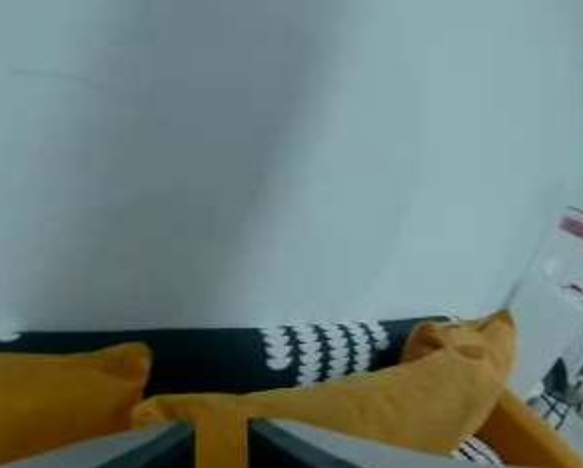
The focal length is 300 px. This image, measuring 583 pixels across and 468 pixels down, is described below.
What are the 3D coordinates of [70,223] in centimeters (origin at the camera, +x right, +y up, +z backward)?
(-22.5, 1.7, -25.8)

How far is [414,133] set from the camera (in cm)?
49.7

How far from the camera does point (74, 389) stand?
6.99 inches

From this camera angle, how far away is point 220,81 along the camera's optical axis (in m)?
0.30

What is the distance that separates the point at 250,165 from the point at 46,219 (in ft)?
0.78

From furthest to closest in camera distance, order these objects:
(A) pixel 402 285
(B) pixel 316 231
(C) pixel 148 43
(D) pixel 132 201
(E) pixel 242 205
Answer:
(A) pixel 402 285 > (B) pixel 316 231 > (E) pixel 242 205 > (D) pixel 132 201 > (C) pixel 148 43

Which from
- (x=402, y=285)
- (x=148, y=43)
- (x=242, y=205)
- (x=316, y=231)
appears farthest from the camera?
(x=402, y=285)

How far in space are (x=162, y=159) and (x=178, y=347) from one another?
24.4 centimetres

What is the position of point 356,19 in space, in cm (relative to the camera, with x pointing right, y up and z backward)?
(9.4, 27.5, -36.1)

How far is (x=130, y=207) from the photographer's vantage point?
0.29m

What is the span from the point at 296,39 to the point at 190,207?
0.23 meters

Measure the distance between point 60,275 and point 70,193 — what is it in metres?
0.10

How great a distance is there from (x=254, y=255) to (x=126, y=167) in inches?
8.06

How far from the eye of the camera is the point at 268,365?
1.418 feet

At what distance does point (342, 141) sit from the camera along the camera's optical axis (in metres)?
0.42

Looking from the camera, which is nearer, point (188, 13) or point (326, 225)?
point (188, 13)

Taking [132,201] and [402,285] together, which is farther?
[402,285]

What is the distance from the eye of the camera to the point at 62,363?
0.661ft

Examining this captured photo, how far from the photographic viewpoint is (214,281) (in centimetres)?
39.1

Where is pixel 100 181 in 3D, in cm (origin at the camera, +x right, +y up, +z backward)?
(-18.9, 5.9, -26.4)

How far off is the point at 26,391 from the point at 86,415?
0.179 feet

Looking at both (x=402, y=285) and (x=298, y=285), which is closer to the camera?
(x=298, y=285)

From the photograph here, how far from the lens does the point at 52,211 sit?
0.24 meters
